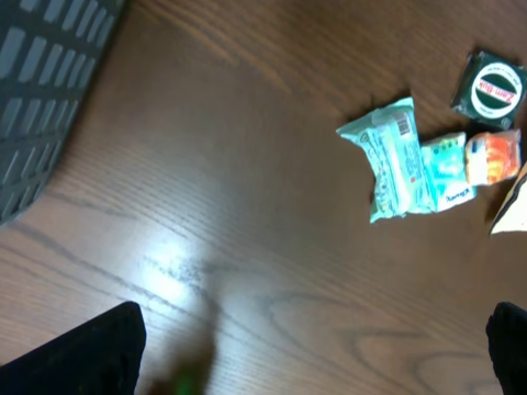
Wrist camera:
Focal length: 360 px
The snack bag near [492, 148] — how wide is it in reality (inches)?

2.3 inches

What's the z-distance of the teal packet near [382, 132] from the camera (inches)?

13.6 inches

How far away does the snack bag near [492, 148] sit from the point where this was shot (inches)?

14.0 inches

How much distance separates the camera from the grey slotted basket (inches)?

7.9 inches

